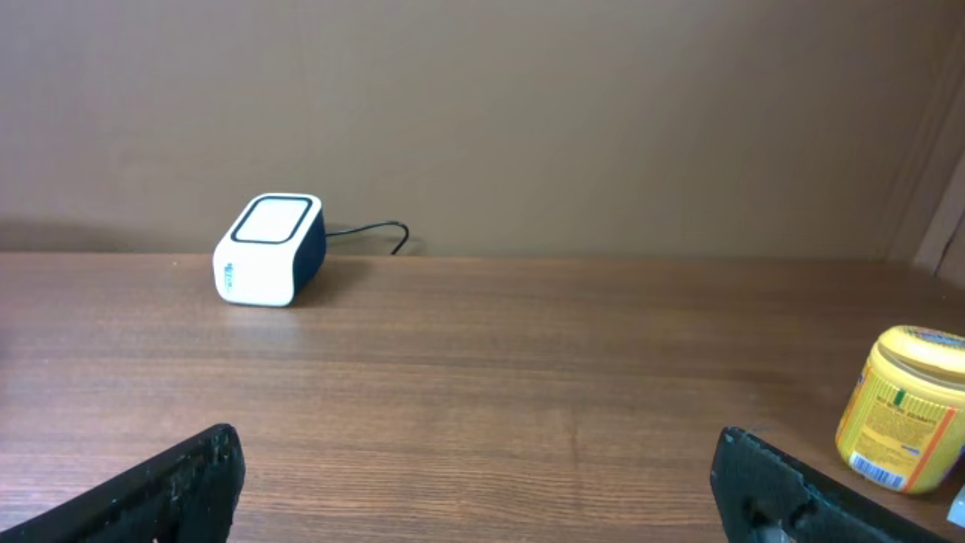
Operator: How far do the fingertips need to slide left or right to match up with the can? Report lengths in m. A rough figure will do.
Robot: right 0.26
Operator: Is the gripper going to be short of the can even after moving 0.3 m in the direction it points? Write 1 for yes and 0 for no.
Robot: 0
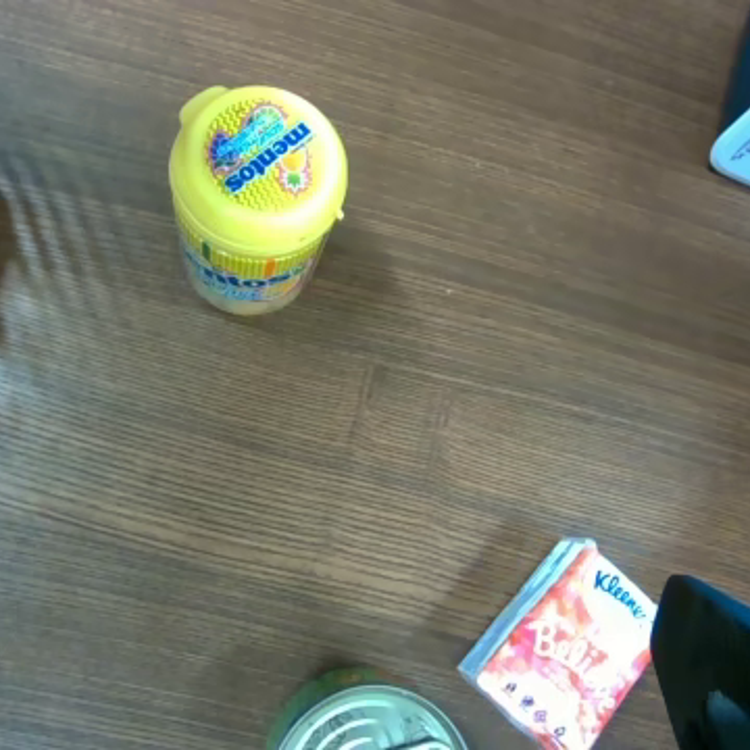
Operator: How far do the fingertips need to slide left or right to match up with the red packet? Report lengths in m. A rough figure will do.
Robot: right 0.09
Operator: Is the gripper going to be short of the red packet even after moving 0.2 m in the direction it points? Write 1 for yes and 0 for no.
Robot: 0
